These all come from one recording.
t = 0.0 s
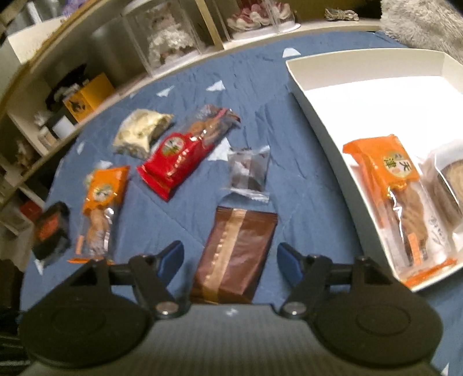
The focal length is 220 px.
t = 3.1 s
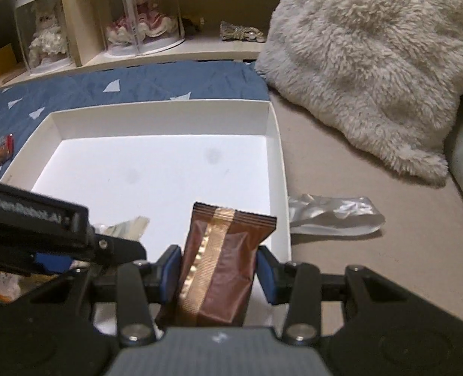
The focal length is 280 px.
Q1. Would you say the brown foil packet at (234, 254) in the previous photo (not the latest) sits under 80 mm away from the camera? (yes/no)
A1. No

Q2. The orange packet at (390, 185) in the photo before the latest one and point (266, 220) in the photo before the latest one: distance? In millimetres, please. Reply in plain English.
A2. The distance separating the orange packet at (390, 185) in the photo before the latest one and point (266, 220) in the photo before the latest one is roughly 100 mm.

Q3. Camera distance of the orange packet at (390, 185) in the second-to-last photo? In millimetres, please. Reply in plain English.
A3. Along the camera's viewing axis, the orange packet at (390, 185) in the second-to-last photo is 127 mm out.

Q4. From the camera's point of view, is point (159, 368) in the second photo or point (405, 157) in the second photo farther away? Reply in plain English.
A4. Of the pair point (405, 157) in the second photo and point (159, 368) in the second photo, the one farther out is point (405, 157) in the second photo.

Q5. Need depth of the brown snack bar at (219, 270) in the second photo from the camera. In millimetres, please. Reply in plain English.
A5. Relative to the camera, the brown snack bar at (219, 270) in the second photo sits at a depth of 124 mm.

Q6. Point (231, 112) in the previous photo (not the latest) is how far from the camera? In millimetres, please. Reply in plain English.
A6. From where the picture was taken, point (231, 112) in the previous photo (not the latest) is about 244 mm away.

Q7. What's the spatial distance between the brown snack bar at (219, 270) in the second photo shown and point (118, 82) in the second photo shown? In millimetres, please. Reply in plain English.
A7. The estimated distance from point (118, 82) in the second photo shown to the brown snack bar at (219, 270) in the second photo shown is 461 mm.

